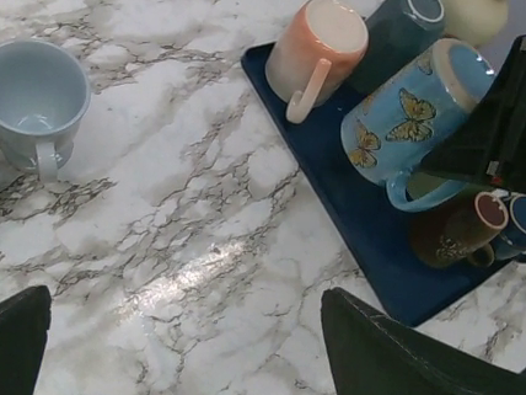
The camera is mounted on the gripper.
Operator: Which sideways error, right or left from the camera's view, does the handle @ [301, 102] have when the gripper is the reference?
(1) right
(2) left
Robot: 1
Operator: Would a rule saying the gripper must be to the left of the handle, in the camera's view, be satisfied?
(1) yes
(2) no
Robot: 1
